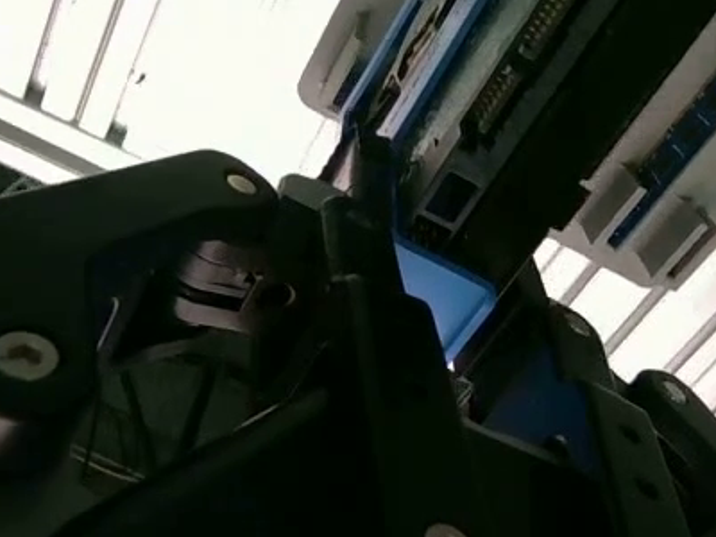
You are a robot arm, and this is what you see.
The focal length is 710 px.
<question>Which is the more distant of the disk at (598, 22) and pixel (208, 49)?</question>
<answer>That's pixel (208, 49).</answer>
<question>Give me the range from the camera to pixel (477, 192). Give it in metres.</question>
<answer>Around 0.117m.</answer>
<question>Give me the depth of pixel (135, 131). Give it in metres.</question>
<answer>It's about 0.340m away.</answer>
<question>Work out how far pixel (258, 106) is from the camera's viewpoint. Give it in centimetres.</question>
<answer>Pixel (258, 106) sits about 33.1cm away.</answer>
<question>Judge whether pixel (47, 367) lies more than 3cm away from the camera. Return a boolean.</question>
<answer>true</answer>
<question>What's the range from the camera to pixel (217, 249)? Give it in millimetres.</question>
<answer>It's 107mm away.</answer>
